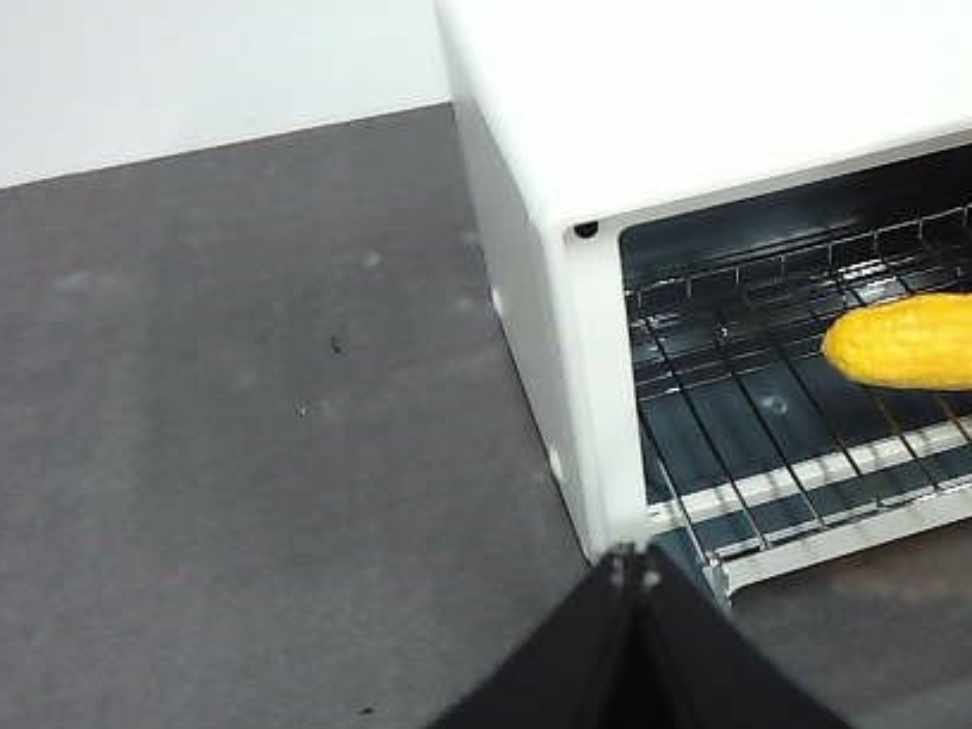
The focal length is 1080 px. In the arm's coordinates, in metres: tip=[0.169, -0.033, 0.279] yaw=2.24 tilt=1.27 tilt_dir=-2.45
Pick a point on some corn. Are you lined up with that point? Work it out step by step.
Corn: pixel (946, 341)
Going straight down, the gripper lands: below the picture
Gap right in the picture ≈ 0.101 m
Gap up in the picture ≈ 0.237 m
Picture right, in the arm's axes = (cos(yaw), sin(yaw)) = (cos(2.24), sin(2.24)) = (-0.620, 0.784)
Picture up, in the arm's axes = (-sin(yaw), cos(yaw)) = (-0.784, -0.620)
Move = gap right × picture right + gap up × picture up = 0.101 × (-0.620, 0.784) + 0.237 × (-0.784, -0.620) = (-0.248, -0.068) m
New position = tip + move = (0.169, -0.033) + (-0.248, -0.068) = (-0.079, -0.101) m
Distance to move = √((-0.248)² + (-0.068)²) = 0.257 m
Lined up (within 0.02 m)? 0.257 ≥ 0.02, so no
